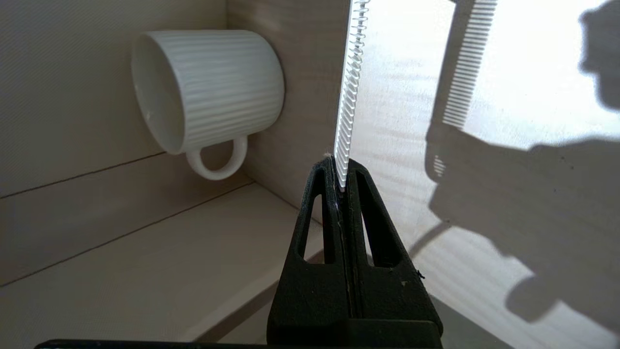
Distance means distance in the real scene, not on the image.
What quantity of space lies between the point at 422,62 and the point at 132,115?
0.793 feet

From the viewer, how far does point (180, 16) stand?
0.894 feet

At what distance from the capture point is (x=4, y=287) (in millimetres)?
218

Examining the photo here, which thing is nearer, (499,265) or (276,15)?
(499,265)

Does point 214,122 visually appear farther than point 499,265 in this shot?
Yes

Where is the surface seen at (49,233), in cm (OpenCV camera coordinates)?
(-20.4, 4.5, 24.2)

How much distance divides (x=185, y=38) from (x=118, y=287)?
0.611ft

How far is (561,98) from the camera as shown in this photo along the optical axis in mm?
150

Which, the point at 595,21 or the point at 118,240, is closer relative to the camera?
the point at 595,21

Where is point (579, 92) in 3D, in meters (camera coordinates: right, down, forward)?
(0.122, -0.038, 0.145)

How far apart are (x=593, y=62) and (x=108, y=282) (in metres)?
0.313

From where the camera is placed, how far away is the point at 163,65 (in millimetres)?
221

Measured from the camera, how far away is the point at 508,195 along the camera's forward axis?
0.179 metres

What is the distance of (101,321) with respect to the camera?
201 mm

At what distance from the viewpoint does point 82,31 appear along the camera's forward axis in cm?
23.0

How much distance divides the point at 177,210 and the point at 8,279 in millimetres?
125

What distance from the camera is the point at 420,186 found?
216 millimetres
